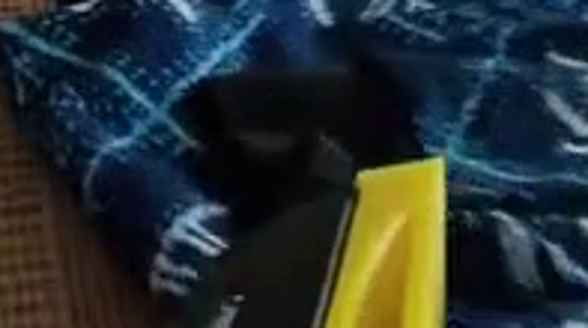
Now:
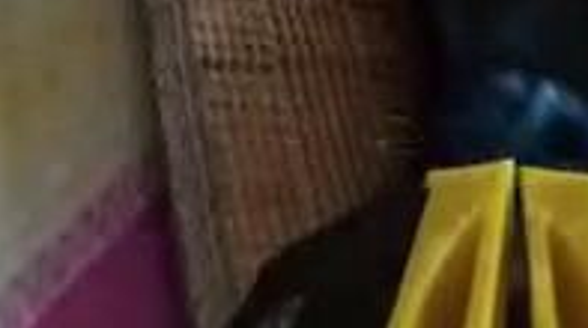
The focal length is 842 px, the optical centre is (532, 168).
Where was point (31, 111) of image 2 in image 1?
out of view
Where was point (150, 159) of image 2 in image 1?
out of view
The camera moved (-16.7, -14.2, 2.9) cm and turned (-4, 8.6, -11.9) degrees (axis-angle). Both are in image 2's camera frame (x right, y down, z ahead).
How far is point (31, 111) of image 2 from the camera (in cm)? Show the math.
Match in image 1: out of view, so can't triangulate
Depth ≈ 21.9 cm
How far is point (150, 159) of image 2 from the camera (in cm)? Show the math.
Match in image 1: out of view, so can't triangulate
Depth ≈ 23.0 cm
